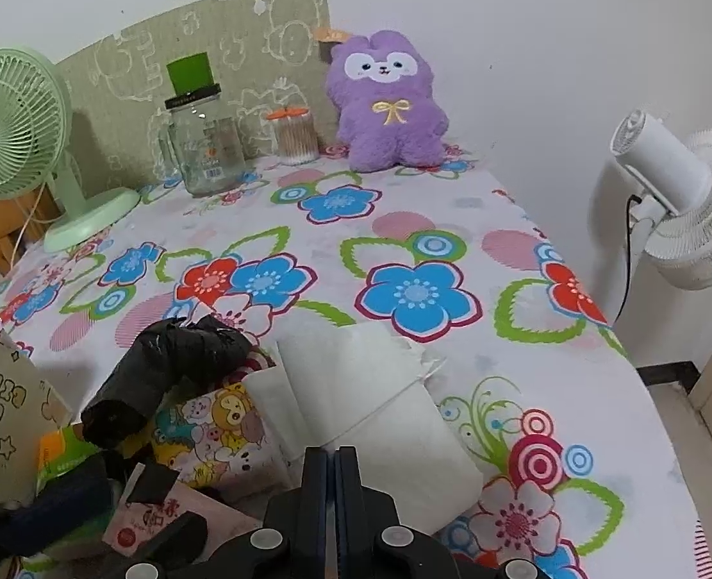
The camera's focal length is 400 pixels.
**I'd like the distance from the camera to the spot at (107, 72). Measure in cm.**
About 48.2 cm from the camera.

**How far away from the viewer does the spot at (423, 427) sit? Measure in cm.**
About 15.9 cm.

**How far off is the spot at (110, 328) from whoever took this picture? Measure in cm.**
It's 27.5 cm away.

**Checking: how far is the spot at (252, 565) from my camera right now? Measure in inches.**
About 2.4 in.

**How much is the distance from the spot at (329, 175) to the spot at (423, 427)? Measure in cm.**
Roughly 37.8 cm in a straight line.

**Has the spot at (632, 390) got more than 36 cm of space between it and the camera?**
no

